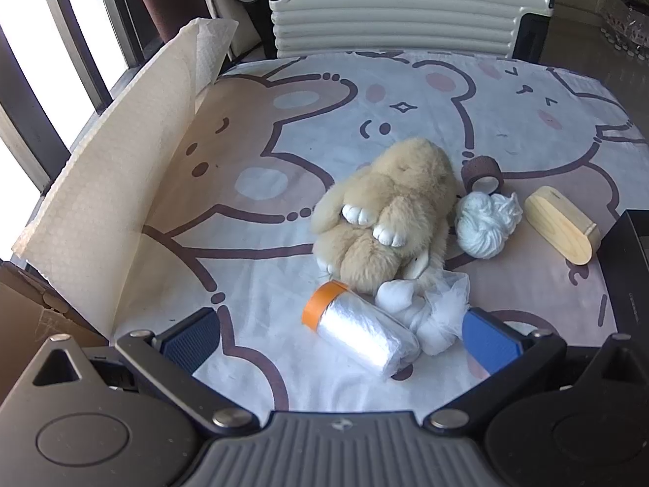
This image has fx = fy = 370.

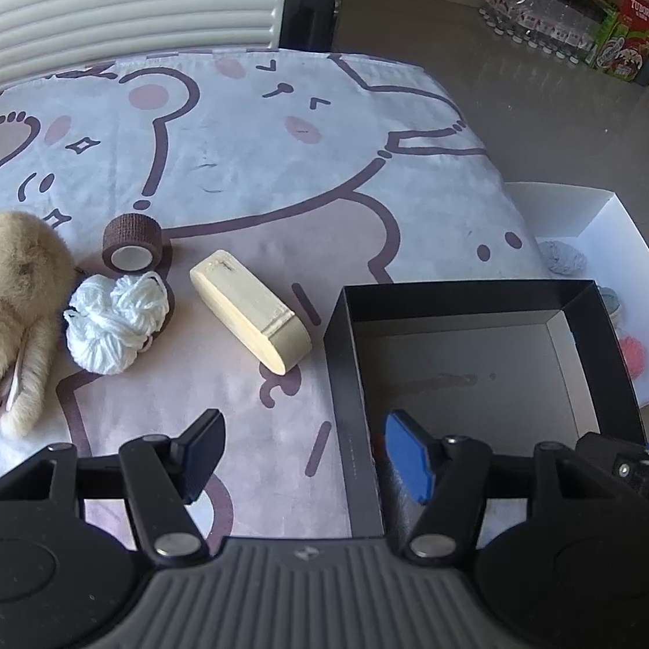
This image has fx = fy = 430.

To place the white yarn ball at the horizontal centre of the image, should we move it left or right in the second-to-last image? left
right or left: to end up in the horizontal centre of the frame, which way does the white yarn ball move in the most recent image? right
